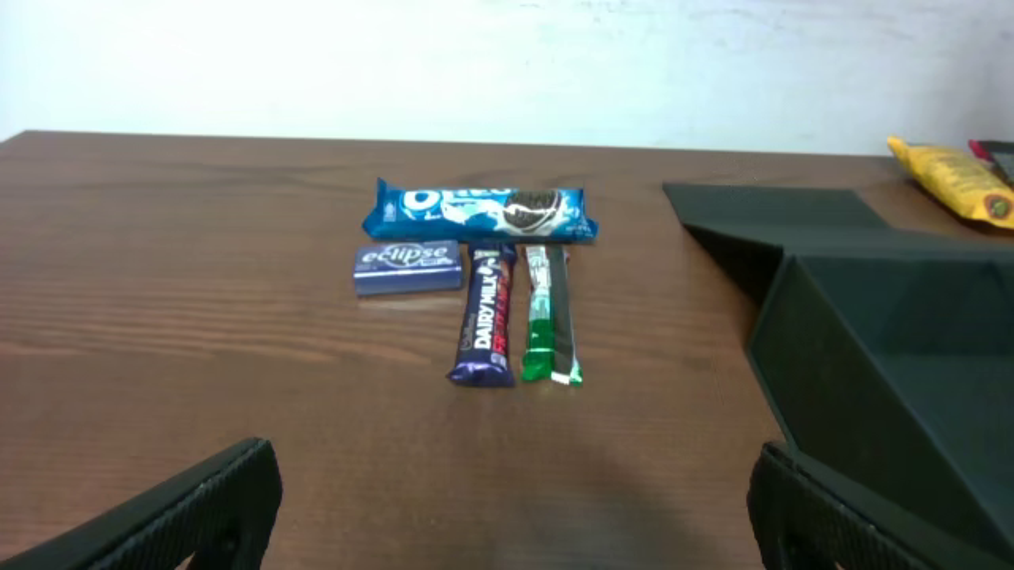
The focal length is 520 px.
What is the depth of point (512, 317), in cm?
35.0
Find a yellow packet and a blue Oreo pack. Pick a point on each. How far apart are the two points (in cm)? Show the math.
Yellow packet: at (959, 181), depth ≈ 49.2 cm
Blue Oreo pack: at (466, 214), depth ≈ 41.1 cm
Gap in the image plane ≈ 47.1 cm
Depth gap = 49.2 - 41.1 = 8.1 cm
Straight-line distance = sqrt(gap in the image plane^2 + depth gap^2) = sqrt(47.1^2 + 8.1^2) = 47.8 cm
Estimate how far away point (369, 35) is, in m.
0.567
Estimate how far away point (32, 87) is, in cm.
59.9
